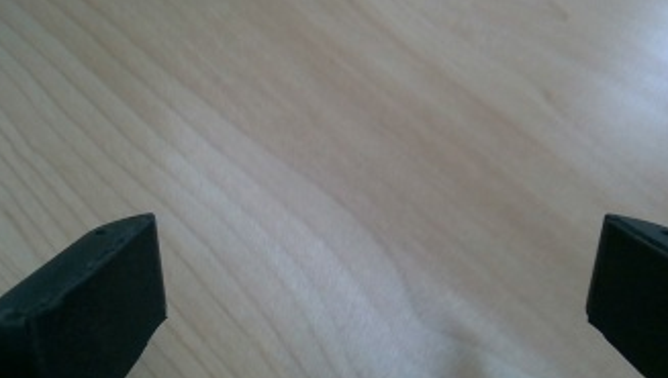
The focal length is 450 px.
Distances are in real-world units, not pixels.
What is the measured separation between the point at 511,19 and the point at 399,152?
0.313 ft

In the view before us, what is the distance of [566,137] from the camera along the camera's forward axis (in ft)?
0.565

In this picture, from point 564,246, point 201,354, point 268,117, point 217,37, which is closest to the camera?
point 201,354

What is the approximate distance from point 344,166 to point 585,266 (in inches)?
3.47

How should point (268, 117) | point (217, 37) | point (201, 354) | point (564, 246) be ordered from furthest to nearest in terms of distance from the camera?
point (217, 37) → point (268, 117) → point (564, 246) → point (201, 354)

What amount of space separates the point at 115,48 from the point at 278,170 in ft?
0.299

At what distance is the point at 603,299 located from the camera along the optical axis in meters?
0.089

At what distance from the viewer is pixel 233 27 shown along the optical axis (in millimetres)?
194

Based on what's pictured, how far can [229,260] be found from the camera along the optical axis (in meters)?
0.142

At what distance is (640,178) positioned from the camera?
0.165 meters

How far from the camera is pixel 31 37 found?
0.185m

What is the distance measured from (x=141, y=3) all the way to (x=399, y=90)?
0.121 metres

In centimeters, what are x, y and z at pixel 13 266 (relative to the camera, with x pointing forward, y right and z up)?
(13.8, -10.1, -2.4)

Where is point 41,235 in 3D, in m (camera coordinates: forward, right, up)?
(0.143, -0.095, -0.015)

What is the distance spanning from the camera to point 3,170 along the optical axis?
15.4 cm

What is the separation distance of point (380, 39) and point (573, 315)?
0.131m

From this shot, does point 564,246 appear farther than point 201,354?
Yes

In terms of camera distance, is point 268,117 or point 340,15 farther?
point 340,15

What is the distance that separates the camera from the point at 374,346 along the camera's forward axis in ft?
0.430

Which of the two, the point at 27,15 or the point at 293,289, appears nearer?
the point at 293,289

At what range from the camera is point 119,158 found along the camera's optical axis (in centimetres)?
15.8

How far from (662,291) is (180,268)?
12.4cm

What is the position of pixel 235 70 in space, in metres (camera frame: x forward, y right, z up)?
(0.181, -0.040, 0.048)
